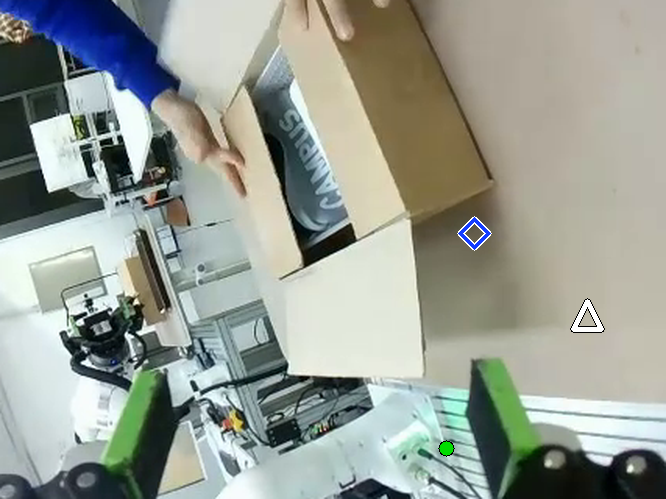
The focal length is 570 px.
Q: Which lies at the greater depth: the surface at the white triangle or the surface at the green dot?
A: Looks like the surface at the green dot.
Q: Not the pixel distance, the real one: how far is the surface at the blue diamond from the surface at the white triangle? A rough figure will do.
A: Close to 14 cm.
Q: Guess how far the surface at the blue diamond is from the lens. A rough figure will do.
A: The camera is 54 cm from the surface at the blue diamond.
